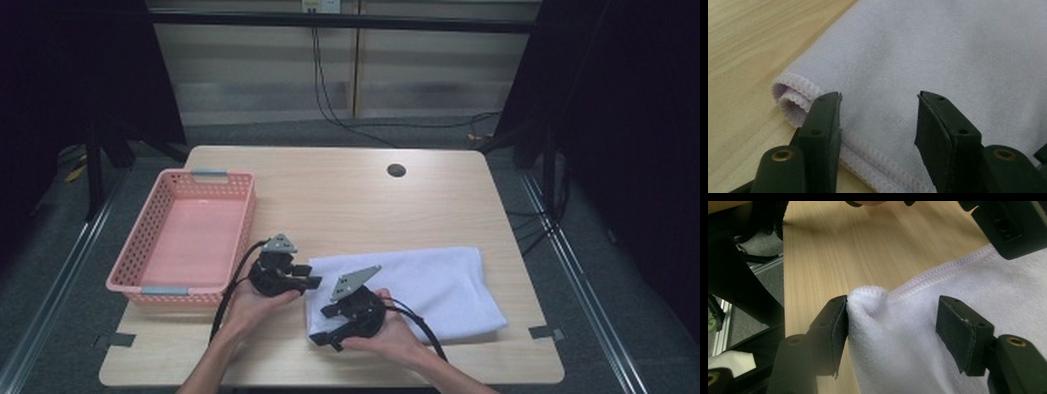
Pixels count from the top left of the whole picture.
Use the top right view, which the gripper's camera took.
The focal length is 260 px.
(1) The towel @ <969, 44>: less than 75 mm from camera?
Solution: Nope.
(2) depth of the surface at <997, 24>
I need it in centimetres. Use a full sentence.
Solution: The surface at <997, 24> has a depth from the camera of 19.0 cm.
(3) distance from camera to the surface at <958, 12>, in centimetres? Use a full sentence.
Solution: The surface at <958, 12> lies at roughly 18.4 cm from the camera.
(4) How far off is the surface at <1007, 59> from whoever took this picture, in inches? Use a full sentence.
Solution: Along the camera's viewing axis, the surface at <1007, 59> is 6.9 in out.
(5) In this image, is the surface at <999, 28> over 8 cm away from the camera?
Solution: Yep.
